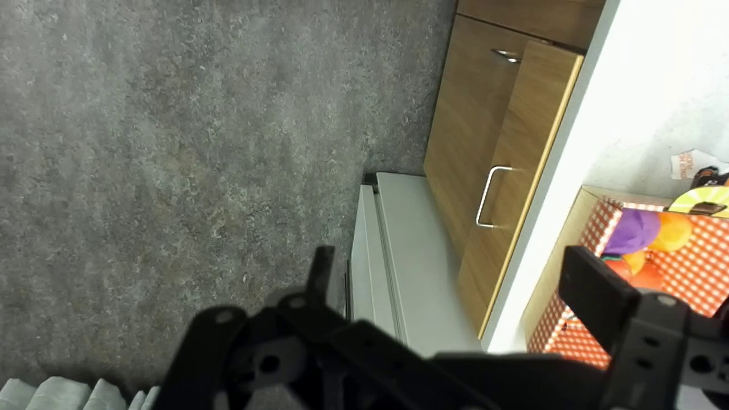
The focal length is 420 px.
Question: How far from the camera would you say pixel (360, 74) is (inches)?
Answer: 51.0 inches

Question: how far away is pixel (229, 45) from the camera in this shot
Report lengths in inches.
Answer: 49.2 inches

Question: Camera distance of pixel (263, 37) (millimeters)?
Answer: 1242 millimeters

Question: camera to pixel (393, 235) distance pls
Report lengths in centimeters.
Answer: 105.6 centimeters

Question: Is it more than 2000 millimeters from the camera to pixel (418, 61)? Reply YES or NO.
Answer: NO

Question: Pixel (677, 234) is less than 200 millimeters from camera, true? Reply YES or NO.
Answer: NO

